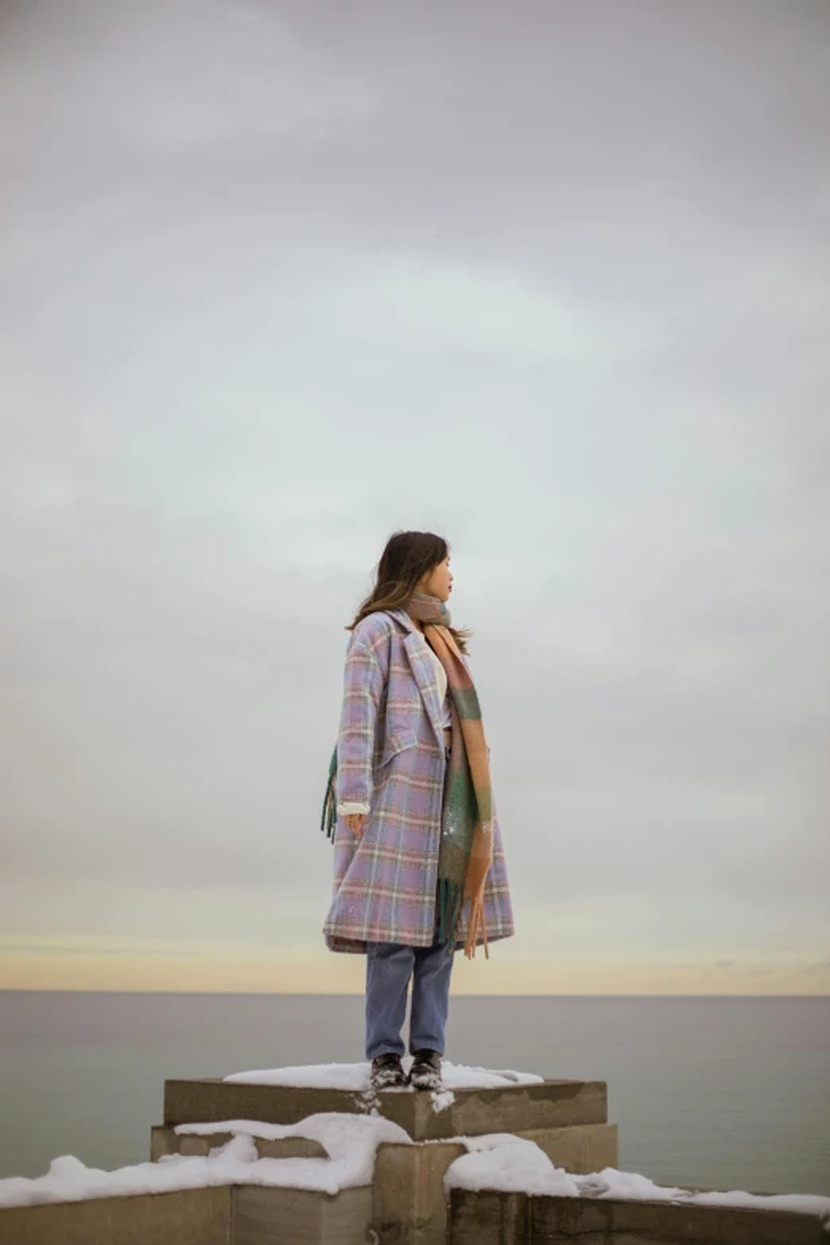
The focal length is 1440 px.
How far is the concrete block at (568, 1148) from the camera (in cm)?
509.0
